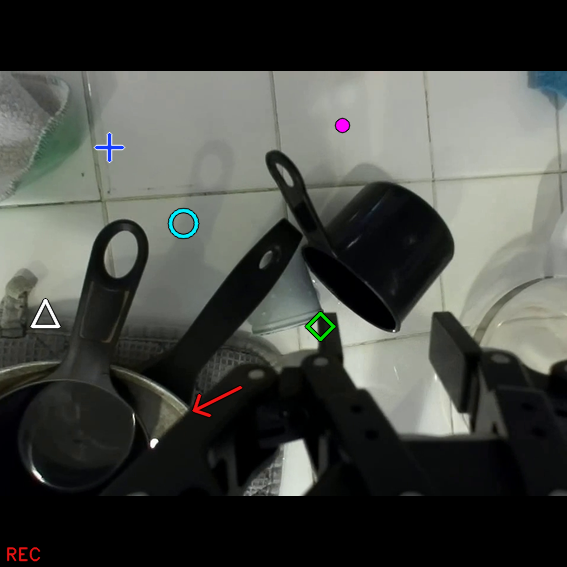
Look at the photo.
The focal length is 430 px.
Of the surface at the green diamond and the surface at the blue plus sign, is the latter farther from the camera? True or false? True
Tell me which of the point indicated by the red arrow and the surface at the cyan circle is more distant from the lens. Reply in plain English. Comparing how far the point indicated by the red arrow and the surface at the cyan circle are from the camera, the farther is the surface at the cyan circle.
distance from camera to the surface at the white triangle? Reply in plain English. From the viewpoint of this photo, the surface at the white triangle is 10.5 in away.
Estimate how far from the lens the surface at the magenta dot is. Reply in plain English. Relative to the camera, the surface at the magenta dot sits at a depth of 11.5 in.
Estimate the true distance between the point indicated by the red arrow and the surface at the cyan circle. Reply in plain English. The distance separating the point indicated by the red arrow and the surface at the cyan circle is roughly 7.5 in.
